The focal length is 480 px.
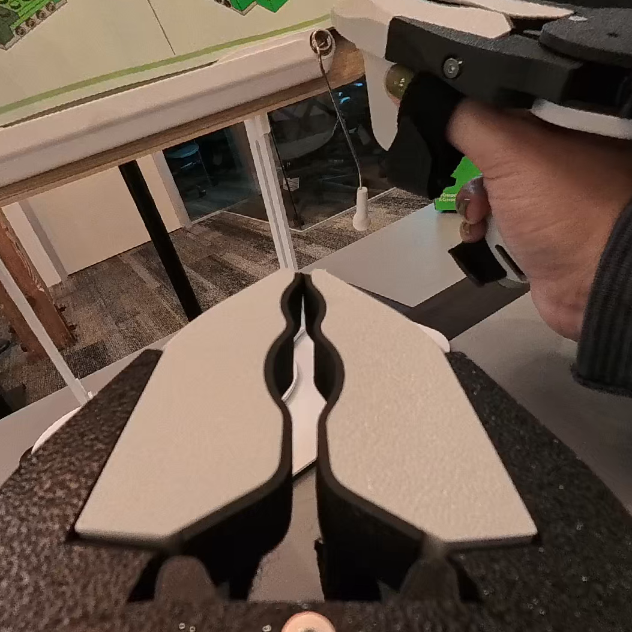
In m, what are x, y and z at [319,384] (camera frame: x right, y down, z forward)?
(0.000, 0.015, 0.109)

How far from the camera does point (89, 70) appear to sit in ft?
0.608

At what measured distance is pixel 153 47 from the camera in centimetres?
19.7

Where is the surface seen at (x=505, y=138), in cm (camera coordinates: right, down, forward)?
(6.6, -6.2, 17.0)

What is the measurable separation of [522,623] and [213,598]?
3.5cm

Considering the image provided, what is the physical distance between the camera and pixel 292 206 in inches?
122.56

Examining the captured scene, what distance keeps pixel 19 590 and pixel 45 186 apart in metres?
0.172

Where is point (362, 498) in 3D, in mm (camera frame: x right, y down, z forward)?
(6, 26, 69)

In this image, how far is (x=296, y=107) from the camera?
10.434 ft

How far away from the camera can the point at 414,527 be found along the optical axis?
0.215 feet

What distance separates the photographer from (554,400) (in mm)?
220

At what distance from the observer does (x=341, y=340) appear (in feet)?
0.327

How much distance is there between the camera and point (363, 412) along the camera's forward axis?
0.272 feet

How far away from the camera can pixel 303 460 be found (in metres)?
0.224
